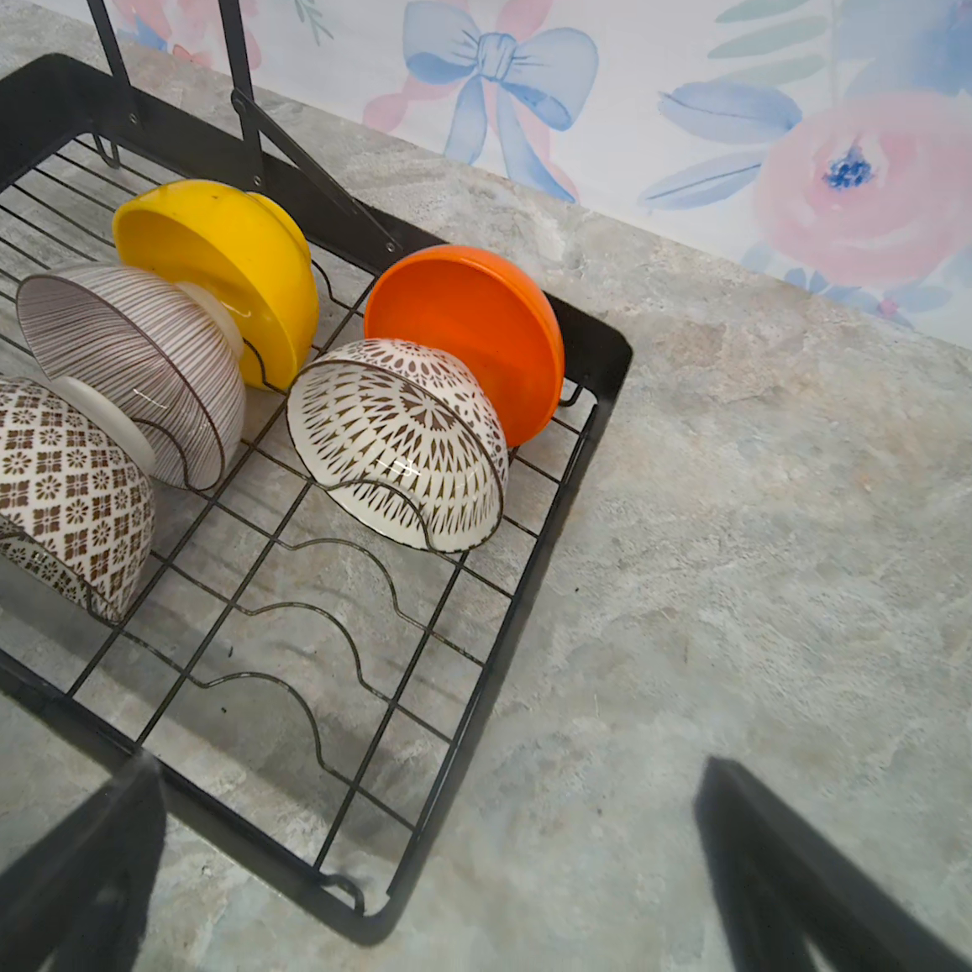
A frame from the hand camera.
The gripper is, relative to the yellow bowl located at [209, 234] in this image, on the right.
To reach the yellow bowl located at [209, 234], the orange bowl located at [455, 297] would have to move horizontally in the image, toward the left.
